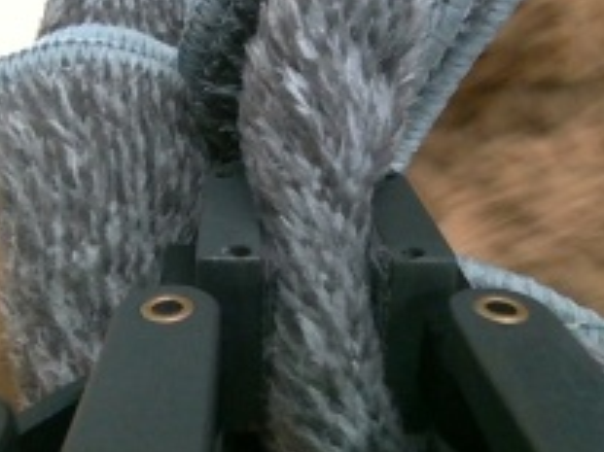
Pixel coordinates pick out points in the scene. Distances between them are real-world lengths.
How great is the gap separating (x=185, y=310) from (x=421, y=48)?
5.3 cm

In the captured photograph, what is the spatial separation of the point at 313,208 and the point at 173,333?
2.7 centimetres

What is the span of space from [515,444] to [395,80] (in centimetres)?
5.5

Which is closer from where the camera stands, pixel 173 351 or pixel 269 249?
pixel 173 351

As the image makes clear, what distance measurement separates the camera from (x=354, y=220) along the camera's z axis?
87 mm

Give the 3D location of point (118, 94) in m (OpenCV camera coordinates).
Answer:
(-0.034, -0.024, 0.114)

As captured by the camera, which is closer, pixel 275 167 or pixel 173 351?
pixel 173 351

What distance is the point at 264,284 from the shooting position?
0.271 ft

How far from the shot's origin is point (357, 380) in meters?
0.080

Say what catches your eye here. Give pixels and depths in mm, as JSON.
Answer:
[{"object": "knit", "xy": [313, 167], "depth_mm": 88}]

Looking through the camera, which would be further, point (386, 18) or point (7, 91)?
point (7, 91)

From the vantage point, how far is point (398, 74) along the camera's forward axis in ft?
0.309

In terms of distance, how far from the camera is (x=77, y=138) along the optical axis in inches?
4.45

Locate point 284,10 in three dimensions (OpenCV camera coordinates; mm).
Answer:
(-3, -31, 91)

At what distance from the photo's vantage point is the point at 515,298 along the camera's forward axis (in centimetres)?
7.9

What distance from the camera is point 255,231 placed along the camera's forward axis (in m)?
0.087

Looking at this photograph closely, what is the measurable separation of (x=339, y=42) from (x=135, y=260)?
0.052m

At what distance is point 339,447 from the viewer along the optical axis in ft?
0.255
